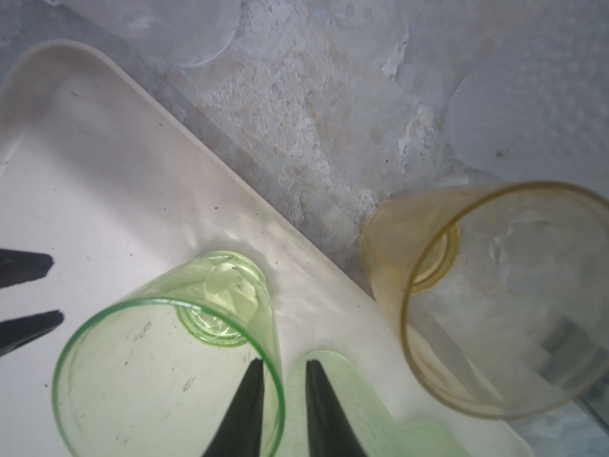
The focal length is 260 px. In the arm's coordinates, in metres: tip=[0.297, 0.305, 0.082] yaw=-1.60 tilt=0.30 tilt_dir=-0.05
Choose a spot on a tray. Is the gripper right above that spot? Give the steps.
Tray: pixel (85, 178)
Where the gripper would land: (282, 374)
Error right in the picture ≈ -0.110 m
Error up in the picture ≈ 0.068 m
Picture right, in the arm's axes = (cos(yaw), sin(yaw)) = (cos(-1.60), sin(-1.60)) = (-0.029, -1.000)
Picture up, in the arm's axes = (-sin(yaw), cos(yaw)) = (1.000, -0.029)
Move = error right * picture right + error up * picture up = -0.110 * (-0.029, -1.000) + 0.068 * (1.000, -0.029) = (0.071, 0.108) m
Goal = tip + move = (0.297, 0.305) + (0.071, 0.108) = (0.368, 0.413) m
Length of the move = sqrt(0.071^2 + 0.108^2) = 0.129 m
Lined up (within 0.02 m)? 0.129 >= 0.02, so no
